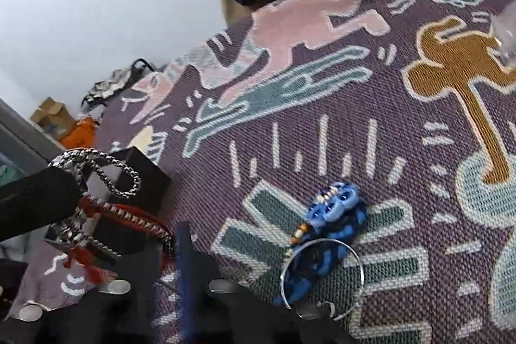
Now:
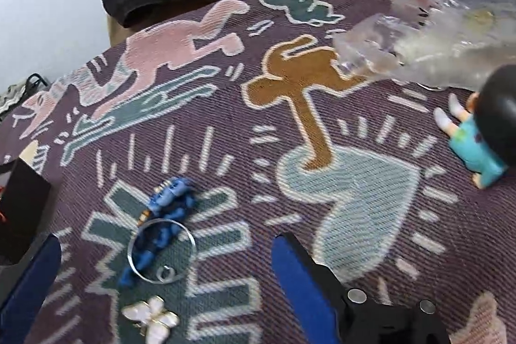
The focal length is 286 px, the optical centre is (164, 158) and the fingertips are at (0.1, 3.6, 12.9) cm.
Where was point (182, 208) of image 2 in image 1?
[352, 226]
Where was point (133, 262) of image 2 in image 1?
[284, 291]
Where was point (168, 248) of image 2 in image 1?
[329, 276]
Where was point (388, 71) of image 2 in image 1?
out of view
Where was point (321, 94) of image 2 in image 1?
[487, 88]
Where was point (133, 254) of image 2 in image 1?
[285, 282]
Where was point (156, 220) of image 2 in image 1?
[320, 239]
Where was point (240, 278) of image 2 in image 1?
[412, 322]
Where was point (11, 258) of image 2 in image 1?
[117, 262]
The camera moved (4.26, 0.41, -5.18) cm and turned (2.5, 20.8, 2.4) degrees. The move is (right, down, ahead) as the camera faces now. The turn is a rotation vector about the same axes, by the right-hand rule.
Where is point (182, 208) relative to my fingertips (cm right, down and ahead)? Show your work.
Match in image 1: (352, 226)
Lens distortion: too large to triangulate
Estimated depth ~ 22.1 cm
Right of the camera = (x - centre x) * depth / focal length = (182 - 164) * 22.1 / 286 = 1.4 cm
Down from the camera = (y - centre y) * depth / focal length = (208 - 158) * 22.1 / 286 = 3.9 cm
From the fingertips = (right, down, depth) - fingertips = (1.4, 3.9, 22.1) - (0.1, 3.6, 12.9) = (1.3, 0.3, 9.2) cm
Between the fingers? no
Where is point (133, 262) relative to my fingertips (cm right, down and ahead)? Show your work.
Match in image 1: (284, 291)
Lens distortion: too large to triangulate
Estimated depth ~ 20.8 cm
Right of the camera ~ -2.4 cm
Down from the camera ~ 7.9 cm
From the fingertips = (right, down, depth) - fingertips = (-2.4, 7.9, 20.8) - (0.1, 3.6, 12.9) = (-2.5, 4.3, 7.9) cm
Between the fingers? no
